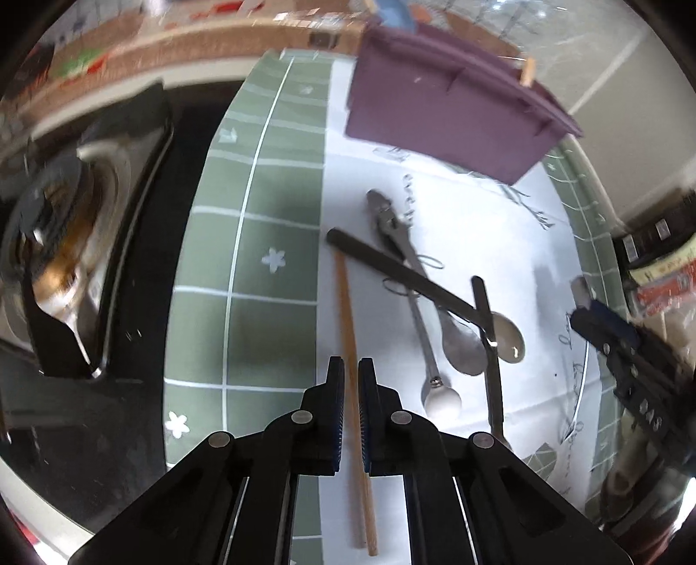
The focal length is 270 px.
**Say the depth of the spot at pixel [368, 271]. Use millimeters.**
161 mm

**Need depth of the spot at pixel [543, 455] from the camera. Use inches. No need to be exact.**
6 in

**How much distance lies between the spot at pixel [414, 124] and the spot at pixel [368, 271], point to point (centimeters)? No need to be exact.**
12 cm

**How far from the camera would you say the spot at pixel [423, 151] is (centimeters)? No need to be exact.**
20 cm

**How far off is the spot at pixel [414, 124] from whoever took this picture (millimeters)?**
171 mm

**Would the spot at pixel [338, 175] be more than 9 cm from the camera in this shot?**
yes

